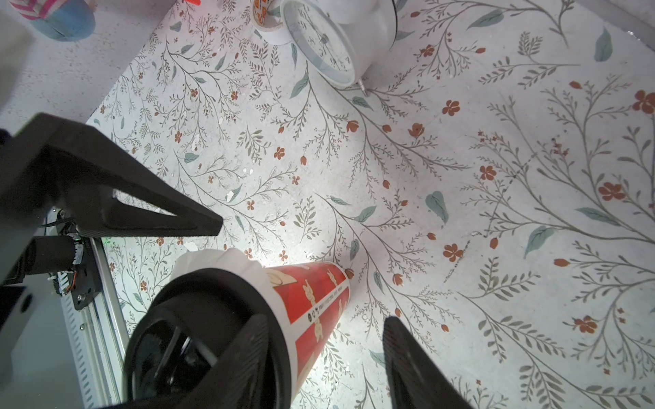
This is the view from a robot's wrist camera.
The in-plane displacement between the gripper axis and the white alarm clock @ (342, 33) amounts to 1.3 cm to the right and 12.0 cm up.
Seen from the camera, the white alarm clock @ (342, 33) lies at a depth of 19.5 cm.
